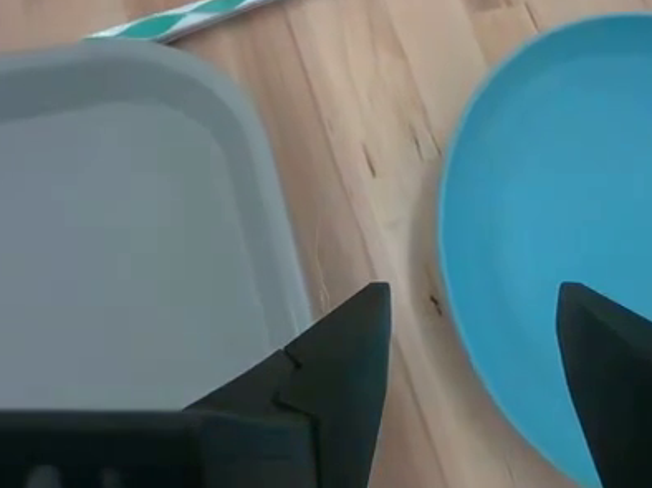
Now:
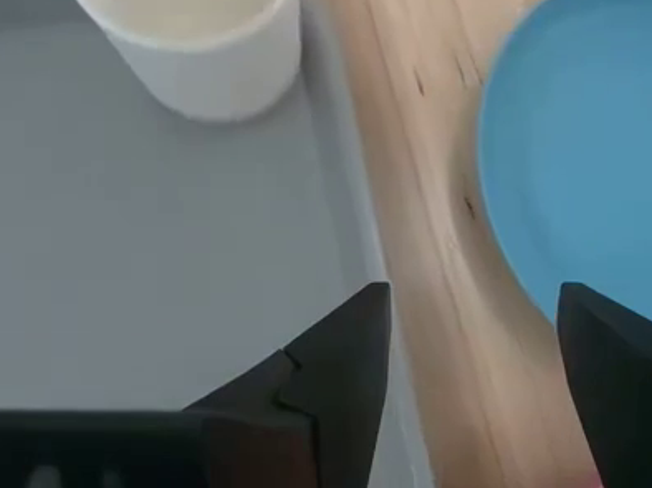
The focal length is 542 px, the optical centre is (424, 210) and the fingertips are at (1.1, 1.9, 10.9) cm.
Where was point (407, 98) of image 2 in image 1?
[356, 178]
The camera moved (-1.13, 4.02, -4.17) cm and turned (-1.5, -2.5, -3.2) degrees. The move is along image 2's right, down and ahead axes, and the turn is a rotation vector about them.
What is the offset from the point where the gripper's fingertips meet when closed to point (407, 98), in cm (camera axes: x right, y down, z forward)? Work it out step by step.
Match in image 1: (356, 178)
Lens distortion: small
Without the rotation = (356, 178) rotated by (1.5, 2.5, 3.2) degrees = (382, 161)
Disparity in y = 161 - 98 = 63 px
Pixels from centre = 161 - 210 = -49 px
Depth = (focal length × move down - pixels from centre × move ahead) / disparity = (542 × 4.02 - (-49) × (-4.17)) / 63 = (2178.84 - 204.33) / 63 = 1974.51 / 63 = 31.3 cm
Right of the camera = (x - centre x) × depth / focal length = (407 - 424) × 31.3 / 542 = -1.0 cm
Down from the camera = (y - centre y) × depth / focal length = (98 - 210) × 31.3 / 542 = -6.5 cm
Offset = (right, down, depth) - fingertips = (-1.0, -6.5, 31.3) - (1.1, 1.9, 10.9) = (-2.1, -8.4, 20.4) cm
Would the fingertips close on that exact spot? no
